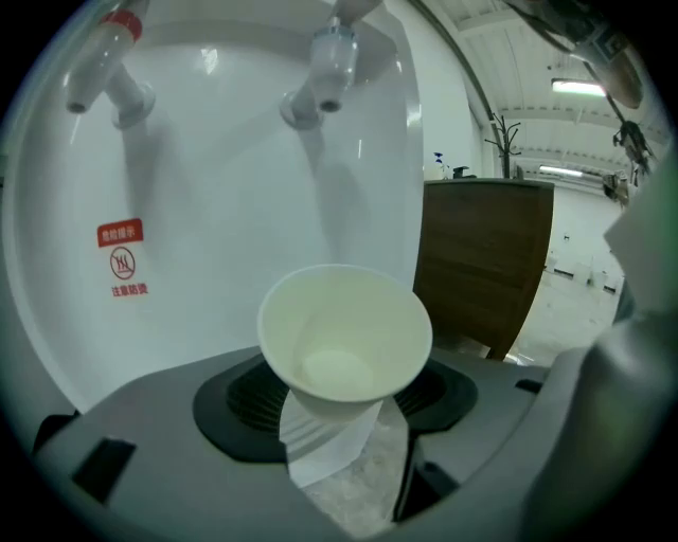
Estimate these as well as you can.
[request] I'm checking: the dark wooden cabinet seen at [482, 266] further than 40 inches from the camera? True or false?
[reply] false
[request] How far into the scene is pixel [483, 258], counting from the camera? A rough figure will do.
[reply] roughly 17 inches
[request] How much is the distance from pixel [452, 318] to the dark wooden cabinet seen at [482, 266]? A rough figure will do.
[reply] roughly 9 inches
